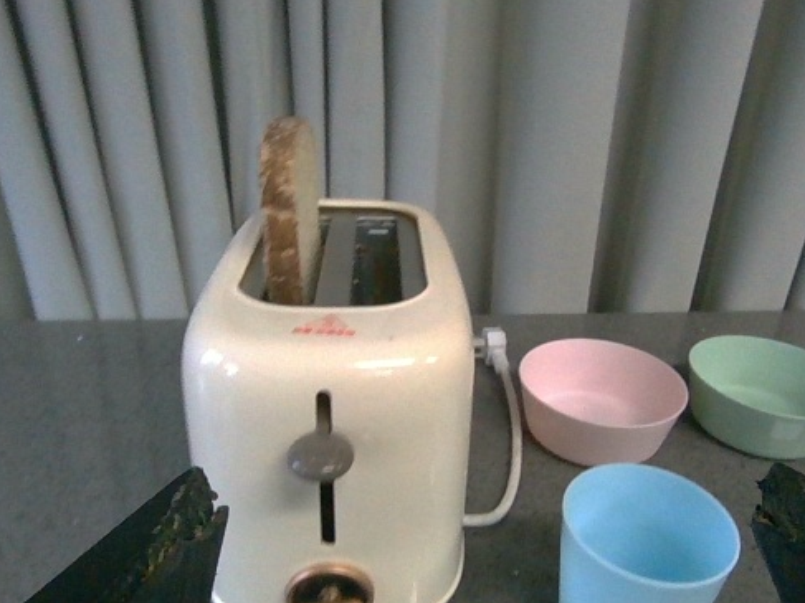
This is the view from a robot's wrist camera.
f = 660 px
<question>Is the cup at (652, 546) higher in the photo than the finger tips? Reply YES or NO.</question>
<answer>NO.</answer>
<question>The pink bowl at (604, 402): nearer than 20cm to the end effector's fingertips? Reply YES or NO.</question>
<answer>NO</answer>
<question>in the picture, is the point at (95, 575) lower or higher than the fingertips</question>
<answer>In the picture, the point at (95, 575) appears lower than the fingertips.</answer>
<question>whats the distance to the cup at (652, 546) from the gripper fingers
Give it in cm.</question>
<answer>Something like 26.2cm.</answer>
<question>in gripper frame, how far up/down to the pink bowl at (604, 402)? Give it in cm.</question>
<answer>It's 23.1cm down in the gripper's frame.</answer>
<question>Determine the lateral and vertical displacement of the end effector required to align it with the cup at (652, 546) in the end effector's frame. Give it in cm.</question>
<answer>Go 10.9cm right and 18.3cm down.</answer>
